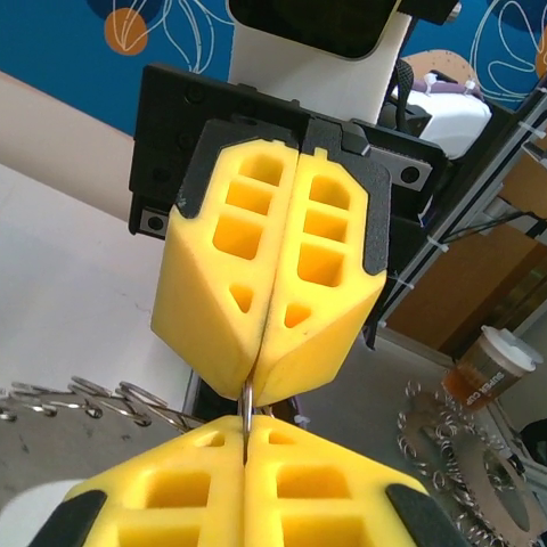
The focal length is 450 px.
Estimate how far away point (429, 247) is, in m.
0.724
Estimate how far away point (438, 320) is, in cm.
105.7
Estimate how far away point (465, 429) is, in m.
0.680
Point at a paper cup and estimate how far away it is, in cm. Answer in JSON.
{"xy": [489, 365], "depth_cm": 71.4}
